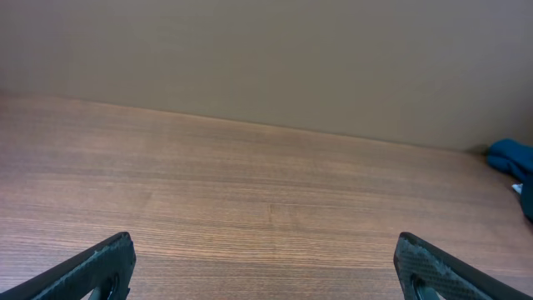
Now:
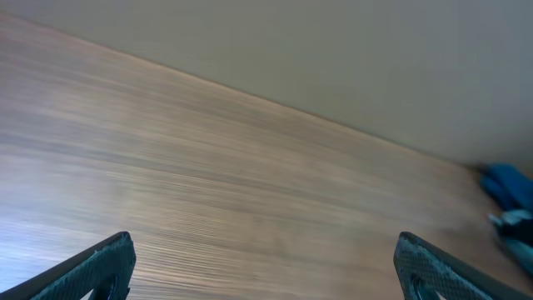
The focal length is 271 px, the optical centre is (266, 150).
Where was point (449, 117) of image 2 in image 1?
[430, 105]
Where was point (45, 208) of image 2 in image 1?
[83, 212]
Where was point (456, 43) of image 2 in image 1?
[409, 39]
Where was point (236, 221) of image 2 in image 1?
[252, 209]
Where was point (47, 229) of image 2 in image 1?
[87, 226]
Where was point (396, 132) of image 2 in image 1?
[388, 131]
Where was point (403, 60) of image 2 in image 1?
[371, 63]
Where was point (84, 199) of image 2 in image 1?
[115, 204]
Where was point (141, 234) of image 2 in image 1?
[168, 224]
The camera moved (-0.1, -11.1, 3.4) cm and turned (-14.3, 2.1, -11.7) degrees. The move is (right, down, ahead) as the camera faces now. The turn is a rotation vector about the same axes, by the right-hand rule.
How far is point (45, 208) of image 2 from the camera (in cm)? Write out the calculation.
Same point in image 1: (83, 212)
Lens distortion: small
With the camera's turn undone = (83, 212) rotated by (14.3, -2.1, 11.7) degrees = (68, 105)
Parallax in y = 105 - 208 = -103 px
Pixels from centre = 105 - 150 = -45 px
Depth = (focal length * move down - pixels from centre * move ahead) / parallax = (271 * (-11.1) - (-45) * 3.4) / (-103) = (-3008.1 - (-153)) / (-103) = -2855.1 / (-103) = 27.7 cm
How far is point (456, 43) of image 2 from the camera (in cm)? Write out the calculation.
Same point in image 1: (409, 39)
Lens distortion: small
With the camera's turn undone = (409, 39) rotated by (14.3, -2.1, 11.7) degrees = (443, -10)
Parallax in y = -10 - 43 = -53 px
Pixels from centre = -10 - 150 = -160 px
Depth = (focal length * move down - pixels from centre * move ahead) / parallax = (271 * (-11.1) - (-160) * 3.4) / (-53) = (-3008.1 - (-544)) / (-53) = -2464.1 / (-53) = 46.5 cm
